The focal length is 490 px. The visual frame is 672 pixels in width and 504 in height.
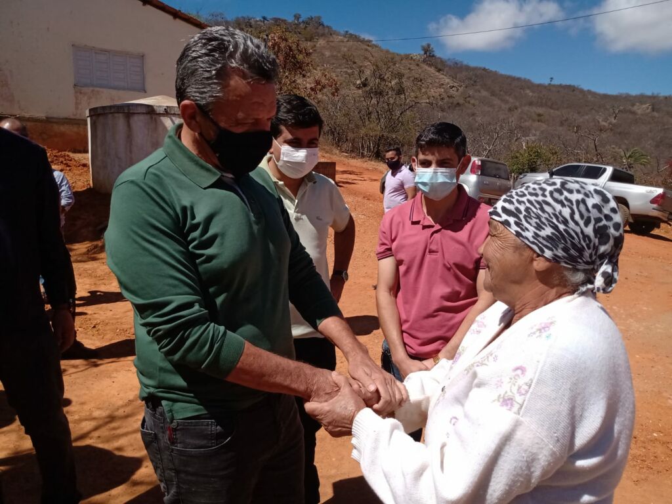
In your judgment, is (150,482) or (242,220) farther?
(150,482)

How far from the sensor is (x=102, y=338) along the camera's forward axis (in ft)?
19.2

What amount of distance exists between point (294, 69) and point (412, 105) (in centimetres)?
995

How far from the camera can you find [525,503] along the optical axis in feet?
4.28

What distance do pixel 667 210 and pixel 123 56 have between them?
16.5 metres

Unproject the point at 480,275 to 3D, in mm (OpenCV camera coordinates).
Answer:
(771, 125, 2646)

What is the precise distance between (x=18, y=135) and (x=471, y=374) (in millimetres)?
2325

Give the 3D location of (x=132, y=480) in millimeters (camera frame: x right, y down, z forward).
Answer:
(-1396, 1572, 3398)

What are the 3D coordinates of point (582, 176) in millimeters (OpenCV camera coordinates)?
(7614, -2322, 15281)

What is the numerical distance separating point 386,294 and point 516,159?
21259 mm

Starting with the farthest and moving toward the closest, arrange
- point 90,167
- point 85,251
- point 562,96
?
point 562,96 > point 90,167 > point 85,251

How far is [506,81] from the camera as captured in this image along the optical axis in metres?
67.2

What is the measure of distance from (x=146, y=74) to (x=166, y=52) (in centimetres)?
96

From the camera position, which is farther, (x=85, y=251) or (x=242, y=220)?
(x=85, y=251)

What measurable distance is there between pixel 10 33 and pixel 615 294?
15.4m

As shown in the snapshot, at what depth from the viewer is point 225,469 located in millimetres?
1722

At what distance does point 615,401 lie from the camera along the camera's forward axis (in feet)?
4.10

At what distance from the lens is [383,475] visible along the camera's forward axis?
1420mm

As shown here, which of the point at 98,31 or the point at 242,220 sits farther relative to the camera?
the point at 98,31

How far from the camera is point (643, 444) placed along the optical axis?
3975 millimetres

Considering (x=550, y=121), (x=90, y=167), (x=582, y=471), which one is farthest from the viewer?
(x=550, y=121)

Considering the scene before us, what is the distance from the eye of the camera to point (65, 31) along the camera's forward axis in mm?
13609

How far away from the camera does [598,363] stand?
1226mm
